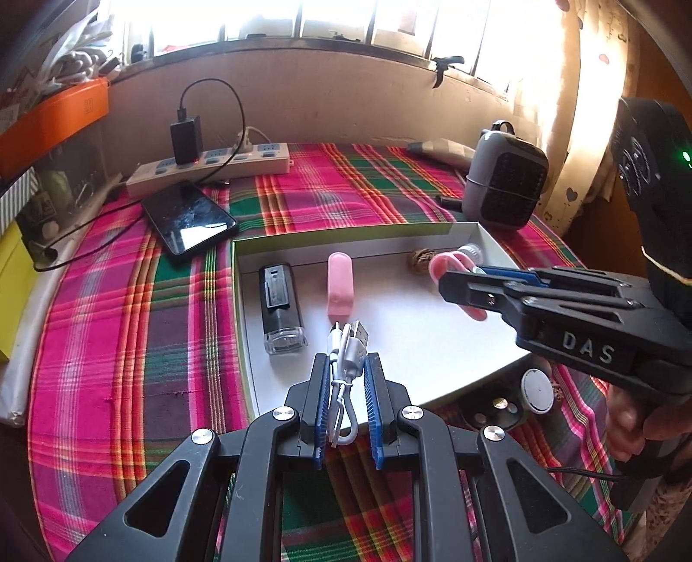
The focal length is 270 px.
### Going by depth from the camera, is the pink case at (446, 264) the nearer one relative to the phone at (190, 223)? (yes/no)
yes

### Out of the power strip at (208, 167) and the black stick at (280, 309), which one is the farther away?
the power strip

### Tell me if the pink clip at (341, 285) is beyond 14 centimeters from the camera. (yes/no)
yes

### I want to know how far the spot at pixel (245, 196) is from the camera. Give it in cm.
28.8 centimeters

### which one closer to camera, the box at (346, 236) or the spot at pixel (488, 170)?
the box at (346, 236)

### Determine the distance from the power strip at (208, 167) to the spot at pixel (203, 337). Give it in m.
0.256 meters

